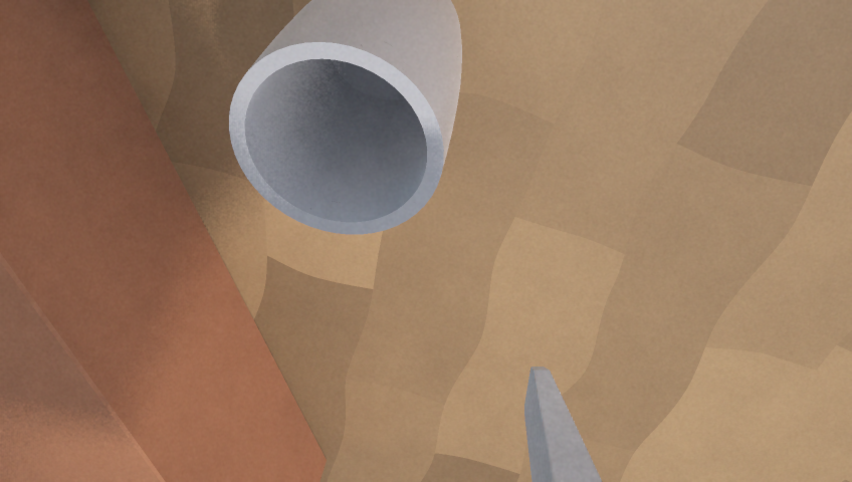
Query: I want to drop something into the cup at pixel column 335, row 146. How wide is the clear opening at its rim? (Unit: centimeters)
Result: 4.0
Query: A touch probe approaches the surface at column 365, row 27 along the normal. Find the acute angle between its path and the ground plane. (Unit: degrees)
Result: 1
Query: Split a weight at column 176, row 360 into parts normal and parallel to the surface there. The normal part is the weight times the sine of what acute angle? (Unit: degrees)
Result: 0
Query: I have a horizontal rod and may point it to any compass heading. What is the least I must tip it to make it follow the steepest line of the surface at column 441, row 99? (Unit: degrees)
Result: 90
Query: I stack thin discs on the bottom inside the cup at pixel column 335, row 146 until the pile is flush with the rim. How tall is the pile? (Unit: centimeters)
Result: 5.5
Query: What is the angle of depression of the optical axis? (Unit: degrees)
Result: 51
